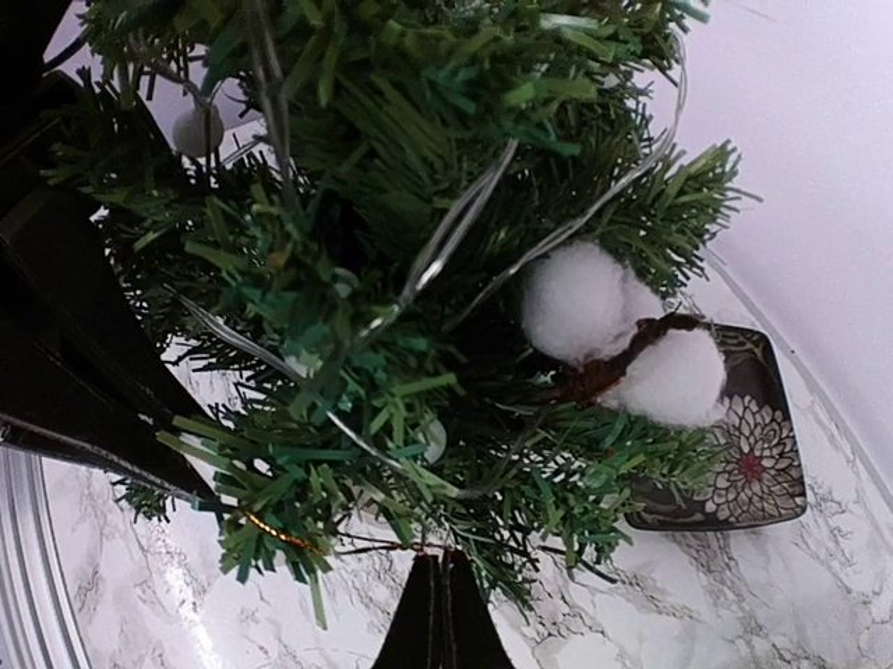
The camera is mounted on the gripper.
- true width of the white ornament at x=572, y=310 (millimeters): 29
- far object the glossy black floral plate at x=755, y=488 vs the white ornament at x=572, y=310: glossy black floral plate
